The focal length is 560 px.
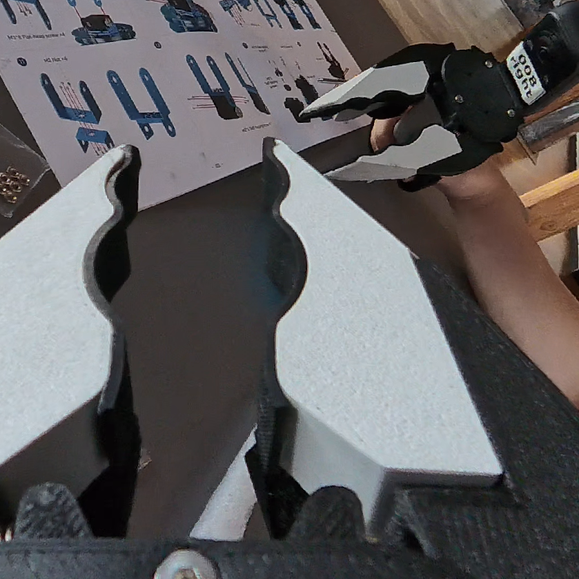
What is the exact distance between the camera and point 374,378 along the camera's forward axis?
7.9 cm

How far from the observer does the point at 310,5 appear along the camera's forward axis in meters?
0.547

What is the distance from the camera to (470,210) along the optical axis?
514 mm

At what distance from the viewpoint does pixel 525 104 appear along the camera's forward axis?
41.9 centimetres

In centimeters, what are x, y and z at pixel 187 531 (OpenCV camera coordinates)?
(-4.4, 9.3, 23.9)

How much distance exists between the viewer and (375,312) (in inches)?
3.47

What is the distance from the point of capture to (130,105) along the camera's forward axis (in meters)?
0.293

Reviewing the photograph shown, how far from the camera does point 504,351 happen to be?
0.086m

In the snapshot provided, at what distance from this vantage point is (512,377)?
0.082 meters

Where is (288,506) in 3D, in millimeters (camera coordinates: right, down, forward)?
(-4, 90, 264)

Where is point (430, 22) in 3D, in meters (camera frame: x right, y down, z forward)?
(1.228, -2.428, 4.865)

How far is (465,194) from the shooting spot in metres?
0.496
